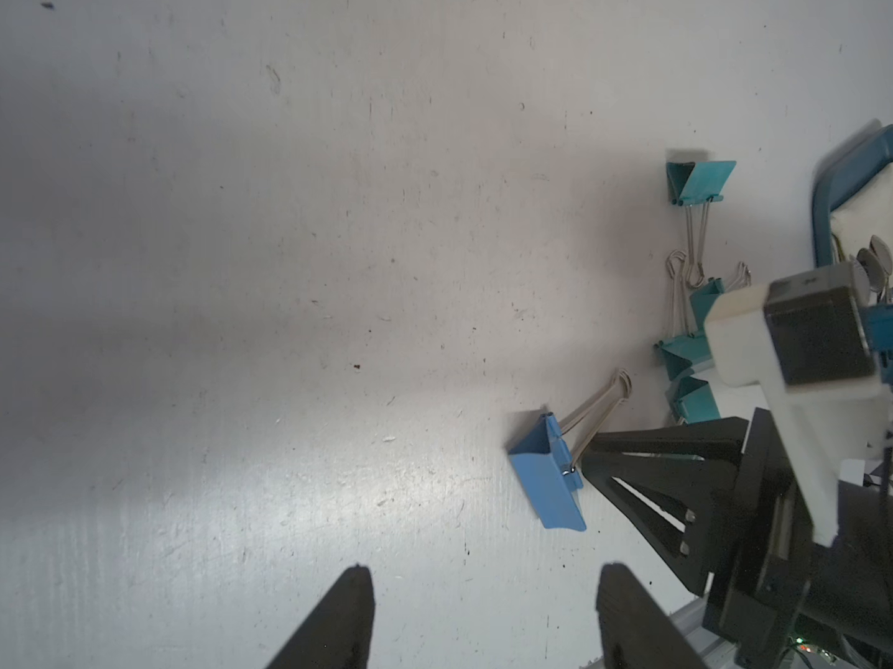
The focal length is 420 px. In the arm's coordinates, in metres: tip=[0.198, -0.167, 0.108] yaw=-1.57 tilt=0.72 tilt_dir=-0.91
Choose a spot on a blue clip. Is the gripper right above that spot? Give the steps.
Blue clip: at (540, 456)
Going straight down, the gripper lands at: (338, 463)
Error right in the image ~ 0.096 m
Error up in the image ~ -0.010 m
Image right, in the arm's axes = (cos(yaw), sin(yaw)) = (cos(-1.57), sin(-1.57)) = (0.001, -1.000)
Image up, in the arm's axes = (-sin(yaw), cos(yaw)) = (1.000, 0.001)
Move = error right * image right + error up * image up = 0.096 * (0.001, -1.000) + (-0.010) * (1.000, 0.001) = (-0.010, -0.096) m
Target = tip + move = (0.198, -0.167) + (-0.010, -0.096) = (0.188, -0.263) m
Length of the move = sqrt((-0.010)**2 + (-0.096)**2) = 0.097 m
Lined up (within 0.02 m)? 0.097 >= 0.02, so no
